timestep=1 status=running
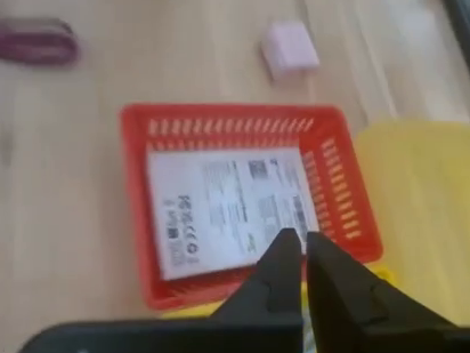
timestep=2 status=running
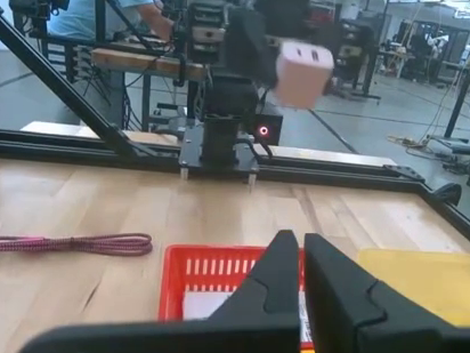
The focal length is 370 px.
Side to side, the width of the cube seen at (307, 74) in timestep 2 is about 43 millimetres.
